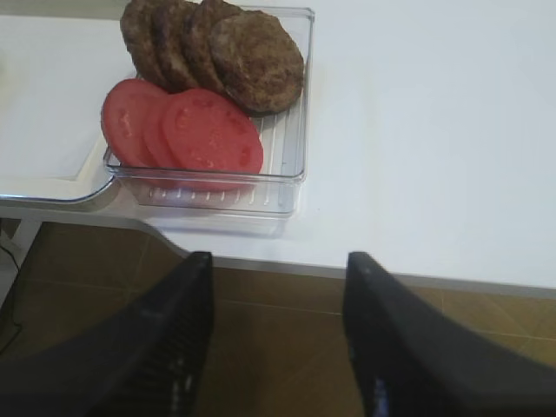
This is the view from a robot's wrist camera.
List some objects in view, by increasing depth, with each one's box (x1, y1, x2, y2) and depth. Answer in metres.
1. red tomato slice: [102, 79, 168, 167], 0.286 m
2. red tomato slice: [142, 96, 182, 168], 0.289 m
3. red tomato slice: [162, 89, 263, 174], 0.309 m
4. brown burger patty: [120, 0, 170, 90], 0.317 m
5. brown burger patty: [182, 0, 242, 94], 0.327 m
6. brown burger patty: [153, 0, 199, 92], 0.330 m
7. brown burger patty: [210, 11, 304, 114], 0.350 m
8. clear plastic tray: [104, 7, 314, 217], 0.355 m

